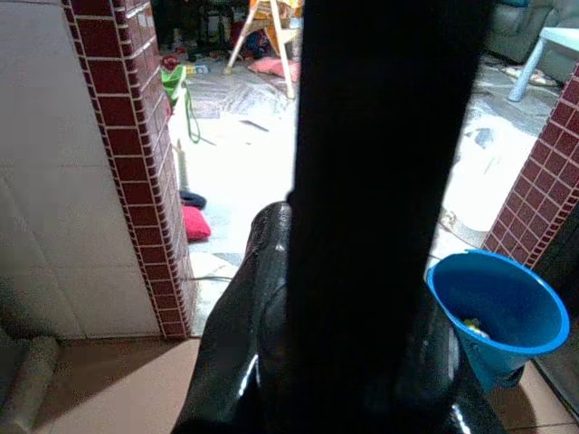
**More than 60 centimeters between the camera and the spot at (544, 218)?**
Yes.

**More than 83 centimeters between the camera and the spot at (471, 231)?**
Yes.

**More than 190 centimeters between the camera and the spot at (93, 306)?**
No.

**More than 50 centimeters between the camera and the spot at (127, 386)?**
Yes.

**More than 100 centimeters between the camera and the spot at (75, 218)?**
No.

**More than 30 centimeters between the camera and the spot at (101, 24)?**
Yes.

